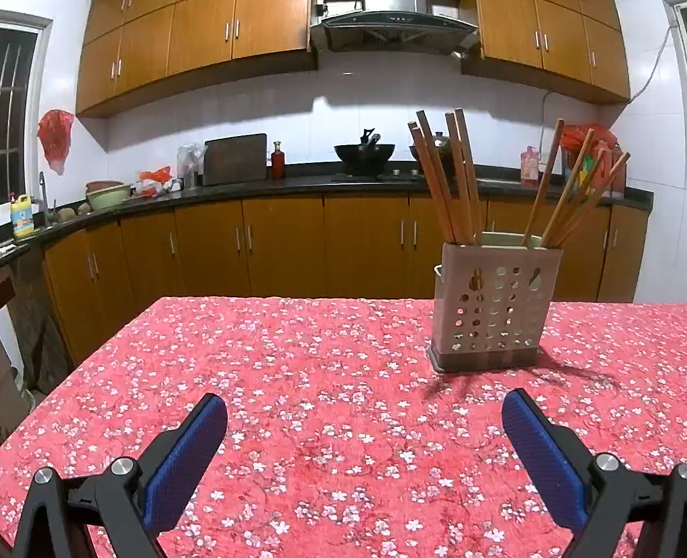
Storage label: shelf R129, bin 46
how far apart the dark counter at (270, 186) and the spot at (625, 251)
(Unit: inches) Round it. Approximately 79 in.
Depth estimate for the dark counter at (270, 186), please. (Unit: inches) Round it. Approximately 59 in.
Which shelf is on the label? Shelf R129
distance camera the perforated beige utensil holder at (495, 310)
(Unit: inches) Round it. Approximately 13 in.
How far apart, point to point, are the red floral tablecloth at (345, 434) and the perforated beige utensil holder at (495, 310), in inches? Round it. Approximately 8 in.
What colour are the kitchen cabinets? The cabinets are brown.
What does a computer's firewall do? It filters network traffic to block unwanted connections.
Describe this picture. A holder of chopsticks stands on a cloth-covered table in a kitchen, with two gripper fingers in the foreground.
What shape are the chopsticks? Long and thin
